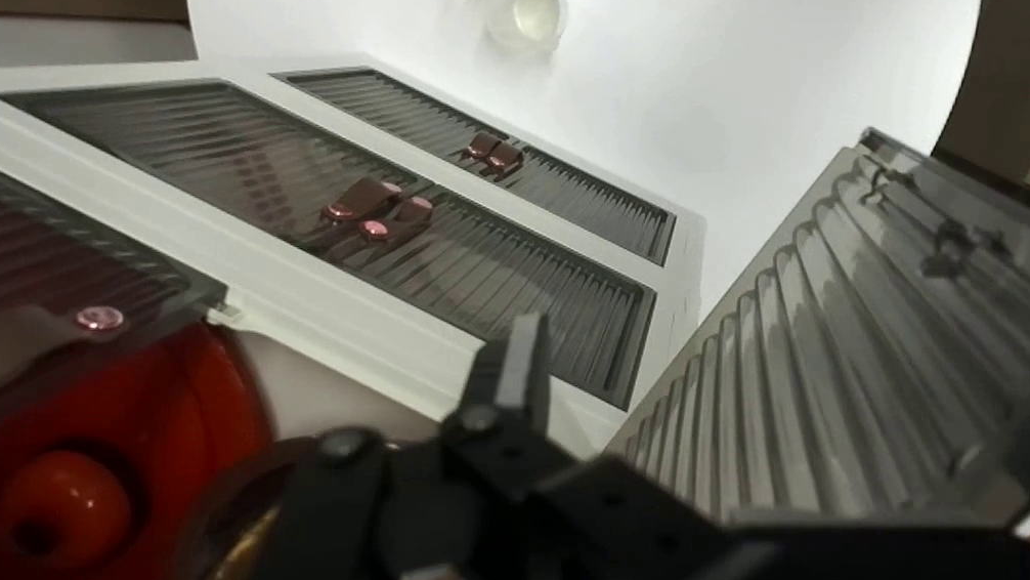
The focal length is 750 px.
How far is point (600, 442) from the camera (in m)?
0.364
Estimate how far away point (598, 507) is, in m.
0.090
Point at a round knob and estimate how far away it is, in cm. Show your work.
Location: (68, 509)
Edges: (17, 469), (112, 549)
Apparent span = sqrt((112 - 17)^2 + (549 - 469)^2) = 124 px
Real span: about 6.5 cm
Depth = focal length * real span / apparent span = 750 * 6.5 / 124 = 39.3 cm
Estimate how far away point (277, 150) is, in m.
0.539
